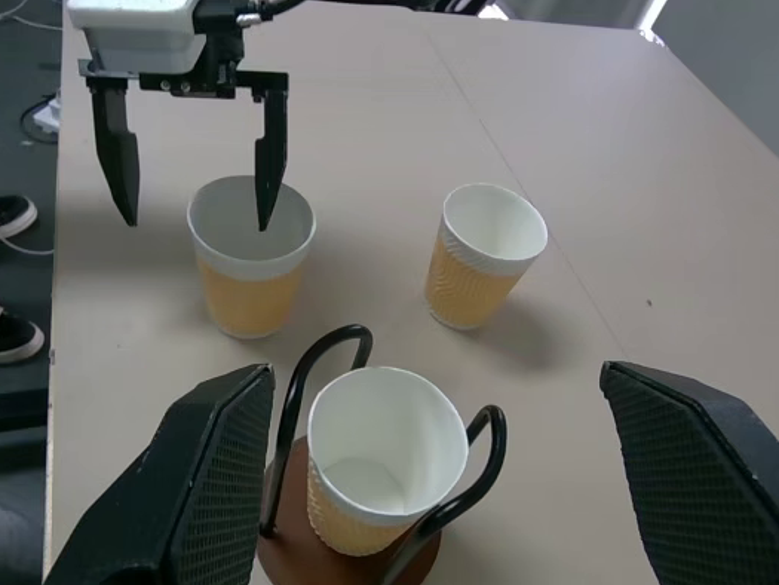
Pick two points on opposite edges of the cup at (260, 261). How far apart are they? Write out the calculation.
Real span ≈ 9.7 cm
Endpoints: (241, 177), (276, 330)
Span in pixels = √((276 - 241)² + (330 - 177)²) = 157 px
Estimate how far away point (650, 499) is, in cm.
8.8
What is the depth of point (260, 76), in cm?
29.1
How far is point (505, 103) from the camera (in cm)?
63.2
